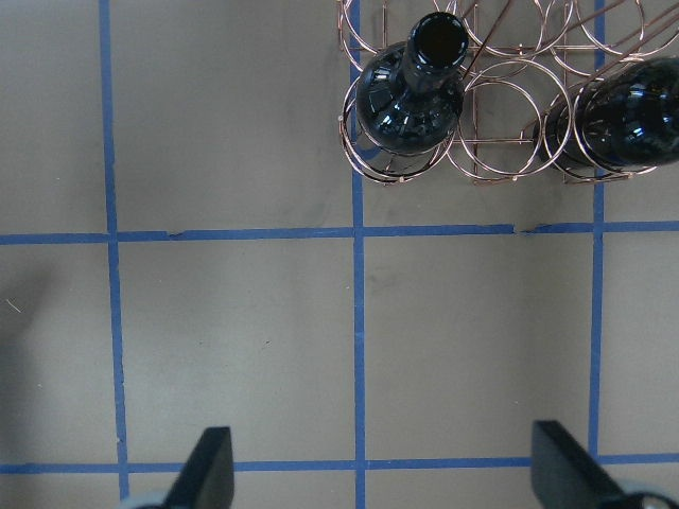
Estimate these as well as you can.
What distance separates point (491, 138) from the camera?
About 479 millimeters
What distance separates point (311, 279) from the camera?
About 490 millimeters
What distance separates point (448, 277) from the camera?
About 489 millimeters
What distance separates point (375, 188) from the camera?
About 483 millimeters
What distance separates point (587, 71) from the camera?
About 474 millimeters
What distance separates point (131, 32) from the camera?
About 472 millimeters
